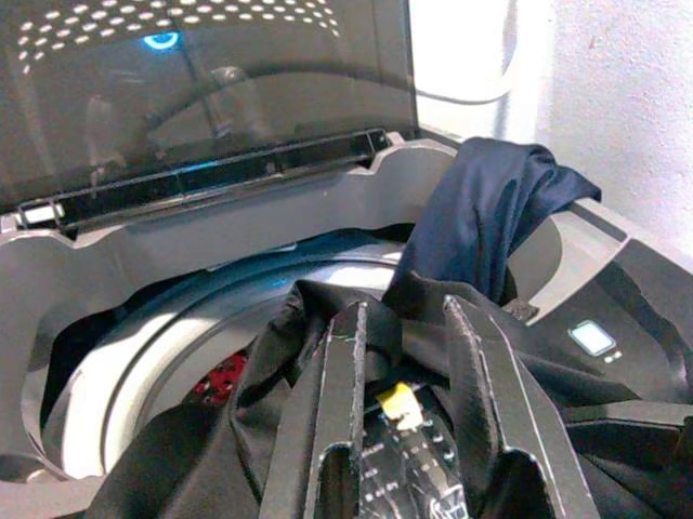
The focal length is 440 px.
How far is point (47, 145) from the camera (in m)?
0.373
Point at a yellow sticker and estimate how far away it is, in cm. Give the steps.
Location: (394, 400)
Endpoints: (391, 390), (416, 428)
Size in pixels = sqrt((416 - 391)**2 + (428 - 390)**2) = 45 px
Actual size ~ 2.1 cm
Distance from the camera = focal length * actual size / size in pixels = 440 * 2.1 / 45 = 20.5 cm
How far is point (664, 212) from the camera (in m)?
0.616
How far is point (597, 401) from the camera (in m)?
0.179
